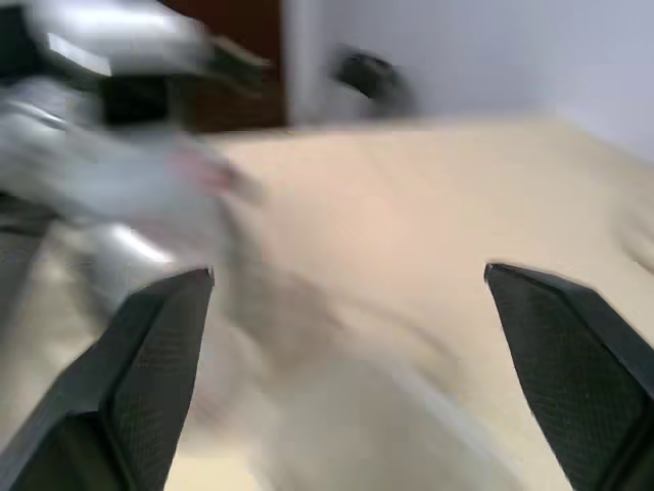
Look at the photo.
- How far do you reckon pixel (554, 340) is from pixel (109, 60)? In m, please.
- 0.163 m
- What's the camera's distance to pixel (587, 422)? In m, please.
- 0.066 m
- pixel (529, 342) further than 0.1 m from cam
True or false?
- False
